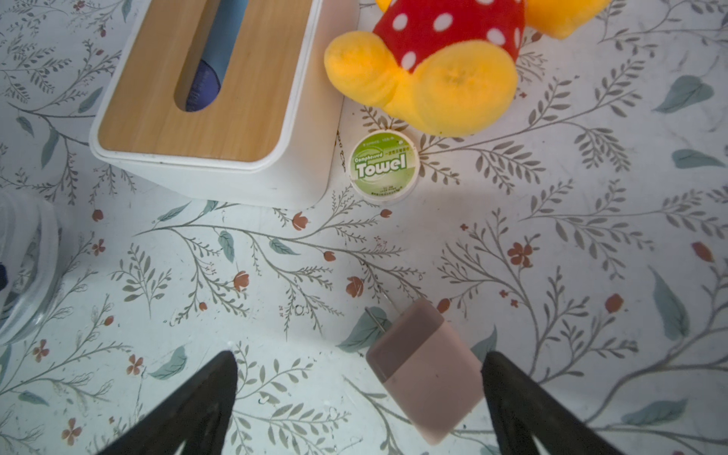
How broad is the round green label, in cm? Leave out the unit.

4.1

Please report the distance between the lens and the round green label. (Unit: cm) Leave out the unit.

16.1

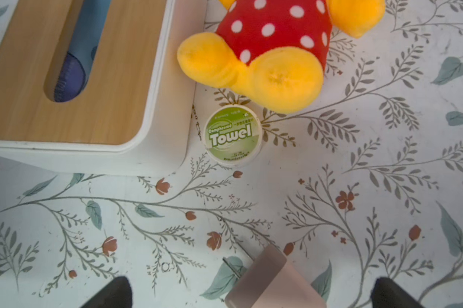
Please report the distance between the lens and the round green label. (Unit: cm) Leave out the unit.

18.9

